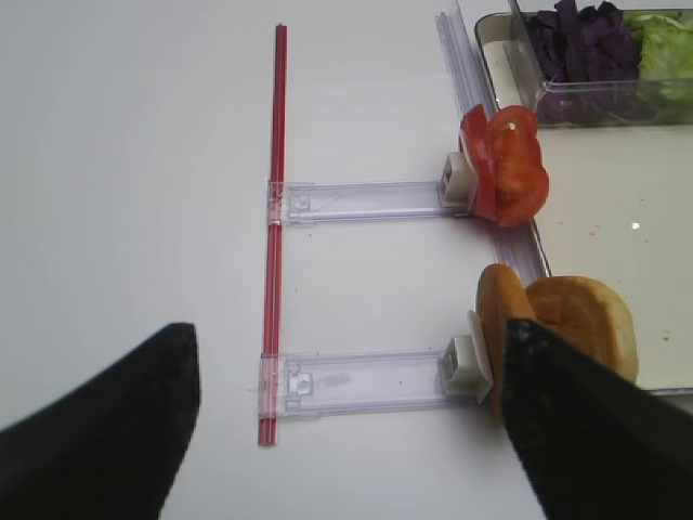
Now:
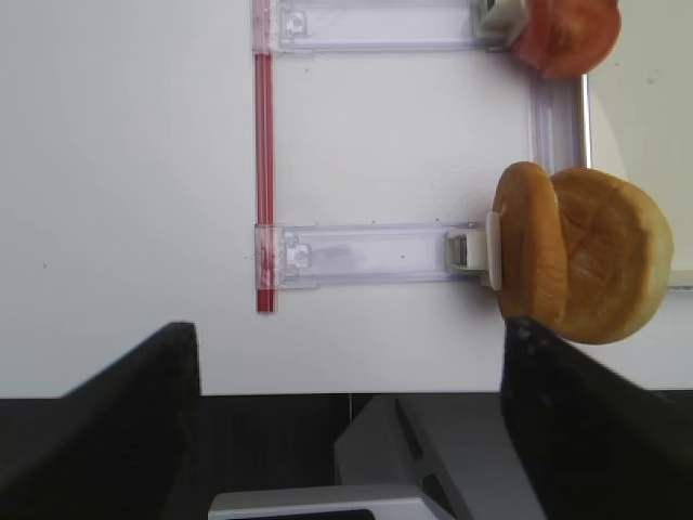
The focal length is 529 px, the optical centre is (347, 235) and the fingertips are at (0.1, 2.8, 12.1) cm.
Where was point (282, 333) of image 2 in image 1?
[281, 466]
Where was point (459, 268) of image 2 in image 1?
[452, 378]
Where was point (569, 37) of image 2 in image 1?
[513, 193]
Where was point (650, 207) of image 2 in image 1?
[602, 287]
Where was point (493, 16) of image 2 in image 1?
[452, 187]
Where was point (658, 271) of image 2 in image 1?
[624, 335]
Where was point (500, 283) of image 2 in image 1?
[491, 375]
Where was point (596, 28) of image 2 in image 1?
[532, 183]
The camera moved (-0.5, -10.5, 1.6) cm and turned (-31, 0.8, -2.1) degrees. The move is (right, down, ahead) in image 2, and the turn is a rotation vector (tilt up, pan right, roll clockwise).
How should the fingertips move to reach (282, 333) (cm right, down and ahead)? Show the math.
Match in image 1: (281, 466)
Lens distortion: small
With the camera's turn undone = (281, 466) rotated by (31, -0.8, 2.1) degrees = (276, 164)
Disparity in y = 164 − 333 = -169 px
Pixels from centre = 164 − 235 = -71 px
Depth = (focal length × move down − pixels from centre × move ahead) ÷ disparity = (529 × (-10.5) − (-71) × 1.6) ÷ (-169) = (-5554.5 − (-113.6)) ÷ (-169) = -5440.9 ÷ (-169) = 32.2 cm
Right of the camera = (x − centre x) × depth ÷ focal length = (282 − 347) × 32.2 ÷ 529 = -4.0 cm
Down from the camera = (y − centre y) × depth ÷ focal length = (333 − 235) × 32.2 ÷ 529 = 6.0 cm
Offset = (right, down, depth) − fingertips = (-4.0, 6.0, 32.2) − (0.1, 2.8, 12.1) = (-4.1, 3.2, 20.1) cm
Between the fingers? no
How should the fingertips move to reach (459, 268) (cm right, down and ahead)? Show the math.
Match in image 1: (452, 378)
Lens distortion: small
With the camera's turn undone = (452, 378) rotated by (31, -0.8, 2.1) degrees = (444, 88)
Disparity in y = 88 − 268 = -180 px
Pixels from centre = 88 − 235 = -147 px
Depth = (focal length × move down − pixels from centre × move ahead) ÷ disparity = (529 × (-10.5) − (-147) × 1.6) ÷ (-180) = (-5554.5 − (-235.2)) ÷ (-180) = -5319.3 ÷ (-180) = 29.6 cm
Right of the camera = (x − centre x) × depth ÷ focal length = (459 − 347) × 29.6 ÷ 529 = 6.3 cm
Down from the camera = (y − centre y) × depth ÷ focal length = (268 − 235) × 29.6 ÷ 529 = 1.8 cm
Offset = (right, down, depth) − fingertips = (6.3, 1.8, 29.6) − (0.1, 2.8, 12.1) = (6.2, -1.0, 17.5) cm
Between the fingers? no
